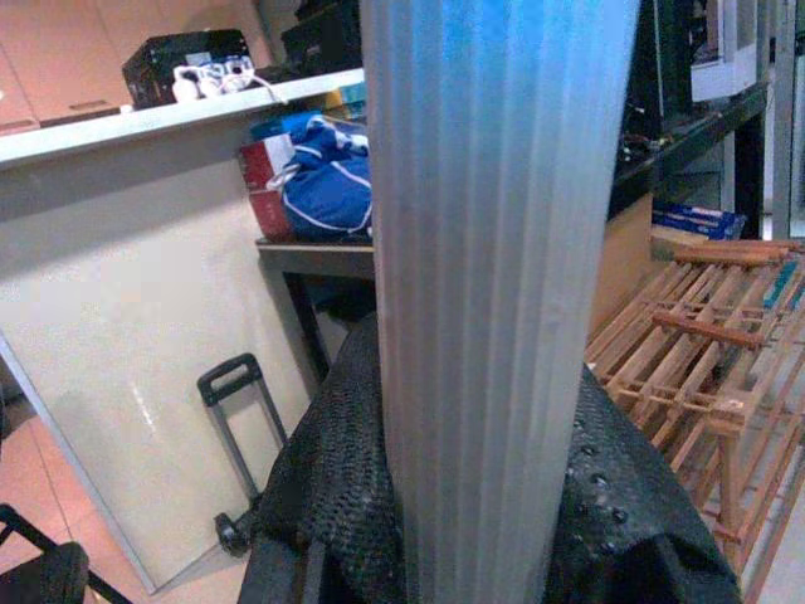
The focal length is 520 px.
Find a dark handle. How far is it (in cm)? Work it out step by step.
Position in the image: (214, 395)
Endpoints: (202, 393), (256, 362)
Size in pixels = √((256 - 202)² + (393 - 362)²) = 62 px
True size ≈ 13.8 cm
Distance from the camera = focal length · true size / size in pixels = 520 · 13.8 / 62 = 115.7 cm
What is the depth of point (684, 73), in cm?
107.3
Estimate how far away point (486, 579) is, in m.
0.063
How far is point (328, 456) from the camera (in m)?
0.063
